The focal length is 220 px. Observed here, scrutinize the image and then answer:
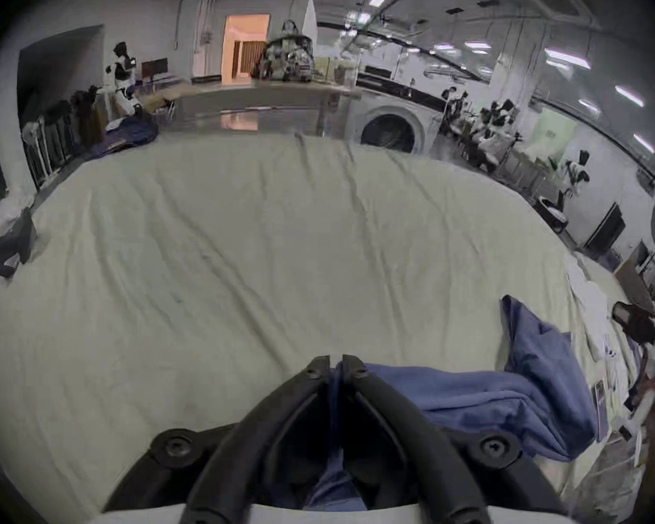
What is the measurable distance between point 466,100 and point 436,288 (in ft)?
23.620

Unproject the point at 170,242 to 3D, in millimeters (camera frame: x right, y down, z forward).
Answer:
(-232, -29, 270)

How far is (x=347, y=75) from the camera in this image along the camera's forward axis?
38.54 inches

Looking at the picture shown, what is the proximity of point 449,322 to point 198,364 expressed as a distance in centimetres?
31.9

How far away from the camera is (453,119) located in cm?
483.8

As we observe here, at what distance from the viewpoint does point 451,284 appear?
324mm

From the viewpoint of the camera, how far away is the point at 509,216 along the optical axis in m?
0.578

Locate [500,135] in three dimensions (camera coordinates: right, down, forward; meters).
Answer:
(3.207, -2.362, 2.779)

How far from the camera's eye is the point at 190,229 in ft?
0.967

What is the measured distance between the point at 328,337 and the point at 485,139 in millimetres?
4748

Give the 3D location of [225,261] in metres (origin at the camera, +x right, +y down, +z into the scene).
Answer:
(-0.135, -0.001, 0.272)

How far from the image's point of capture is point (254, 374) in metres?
0.192

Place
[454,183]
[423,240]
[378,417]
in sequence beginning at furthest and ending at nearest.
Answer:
[454,183] → [423,240] → [378,417]

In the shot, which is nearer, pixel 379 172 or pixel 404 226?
pixel 404 226

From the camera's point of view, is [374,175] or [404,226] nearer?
[404,226]

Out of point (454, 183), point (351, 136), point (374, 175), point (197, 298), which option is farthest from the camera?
point (351, 136)

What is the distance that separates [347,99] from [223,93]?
2.368 feet

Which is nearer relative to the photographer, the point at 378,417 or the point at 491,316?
the point at 378,417

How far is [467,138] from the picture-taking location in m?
3.891

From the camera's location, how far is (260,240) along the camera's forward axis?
0.309 meters

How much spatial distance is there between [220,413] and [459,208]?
0.638m

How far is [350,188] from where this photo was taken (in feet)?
1.503

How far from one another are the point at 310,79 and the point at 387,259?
3.324ft
